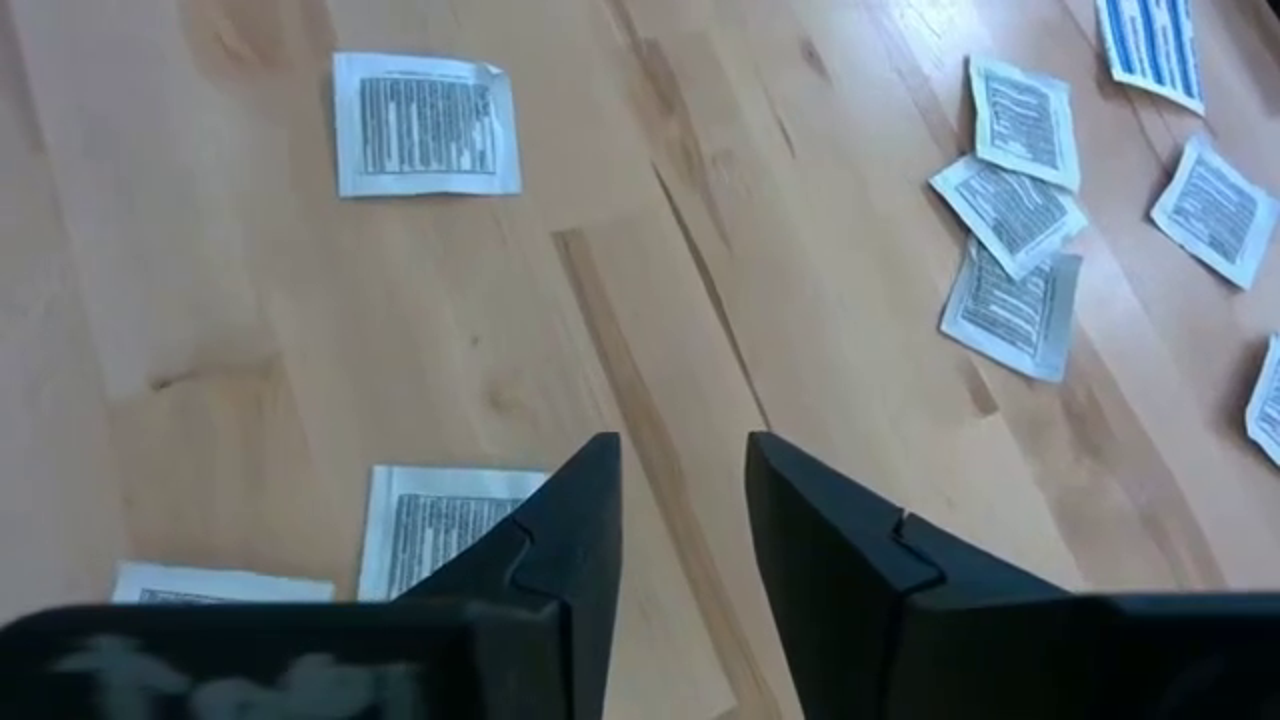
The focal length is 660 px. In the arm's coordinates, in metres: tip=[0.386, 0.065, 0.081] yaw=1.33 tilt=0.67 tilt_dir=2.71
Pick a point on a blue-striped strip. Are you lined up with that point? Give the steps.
Blue-striped strip: pixel (1127, 63)
Going straight down, the gripper lands at: (625, 508)
Gap right in the picture: about 0.229 m
Gap up in the picture: about 0.201 m
Picture right, in the arm's axes = (cos(yaw), sin(yaw)) = (cos(1.33), sin(1.33)) = (0.238, 0.971)
Picture up, in the arm's axes = (-sin(yaw), cos(yaw)) = (-0.971, 0.238)
Move = gap right * picture right + gap up * picture up = 0.229 * (0.238, 0.971) + 0.201 * (-0.971, 0.238) = (-0.141, 0.270) m
Target = tip + move = (0.386, 0.065) + (-0.141, 0.270) = (0.245, 0.335) m
Length of the move = sqrt((-0.141)^2 + 0.270^2) = 0.305 m
Lined up (within 0.02 m)? 0.305 >= 0.02, so no
